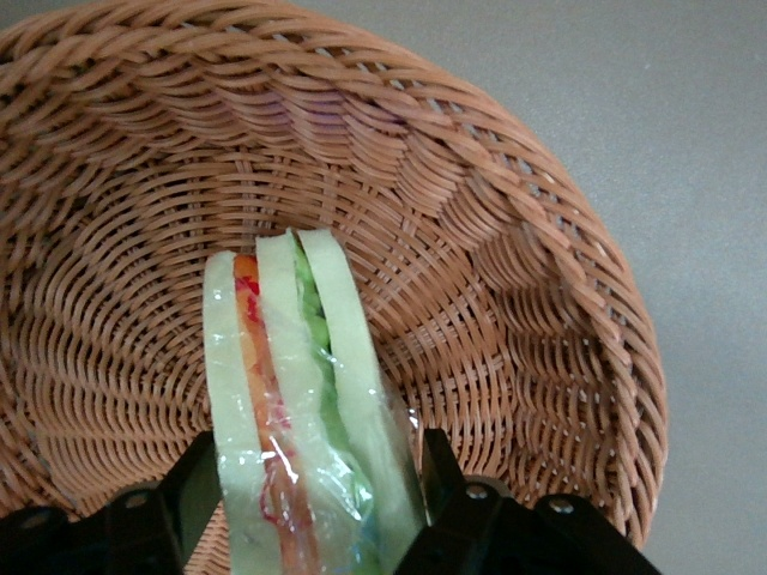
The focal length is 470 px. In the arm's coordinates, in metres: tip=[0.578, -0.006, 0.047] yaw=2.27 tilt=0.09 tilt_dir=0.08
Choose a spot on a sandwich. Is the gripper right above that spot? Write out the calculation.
Sandwich: pixel (318, 478)
Going straight down, the gripper lands at: (352, 442)
Gap right in the picture: about -0.004 m
Gap up in the picture: about 0.014 m (measured parallel to the ground, though from here the point appears below the landing spot)
Picture right, in the arm's axes = (cos(yaw), sin(yaw)) = (cos(2.27), sin(2.27)) = (-0.644, 0.765)
Picture up, in the arm's axes = (-sin(yaw), cos(yaw)) = (-0.765, -0.644)
Move = gap right * picture right + gap up * picture up = -0.004 * (-0.644, 0.765) + 0.014 * (-0.765, -0.644) = (-0.008, -0.012) m
New position = tip + move = (0.578, -0.006) + (-0.008, -0.012) = (0.570, -0.018) m
Distance to move = sqrt((-0.008)^2 + (-0.012)^2) = 0.014 m
Lined up (within 0.02 m)? 0.014 < 0.02, so yes
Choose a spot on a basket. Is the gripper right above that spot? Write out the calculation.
Basket: pixel (174, 131)
Going straight down, the gripper lands at: (352, 442)
Gap right in the picture: about -0.063 m
Gap up in the picture: about 0.107 m
Picture right, in the arm's axes = (cos(yaw), sin(yaw)) = (cos(2.27), sin(2.27)) = (-0.644, 0.765)
Picture up, in the arm's axes = (-sin(yaw), cos(yaw)) = (-0.765, -0.644)
Move = gap right * picture right + gap up * picture up = -0.063 * (-0.644, 0.765) + 0.107 * (-0.765, -0.644) = (-0.041, -0.117) m
New position = tip + move = (0.578, -0.006) + (-0.041, -0.117) = (0.537, -0.123) m
Distance to move = sqrt((-0.041)^2 + (-0.117)^2) = 0.124 m
Lined up (within 0.02 m)? 0.124 >= 0.02, so no
